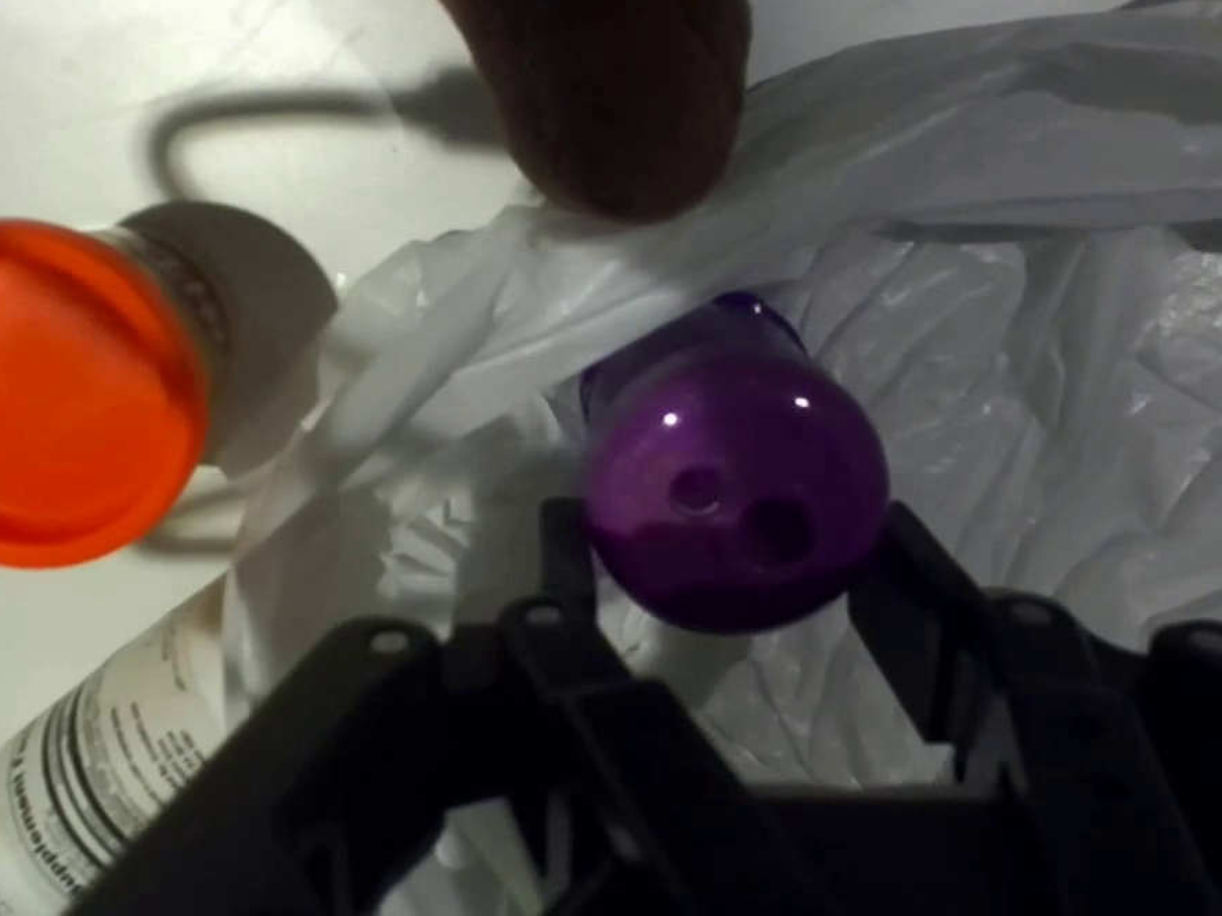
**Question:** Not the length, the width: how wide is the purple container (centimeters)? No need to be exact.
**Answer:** 4 centimeters.

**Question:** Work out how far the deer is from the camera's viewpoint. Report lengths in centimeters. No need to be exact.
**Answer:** 14 centimeters.

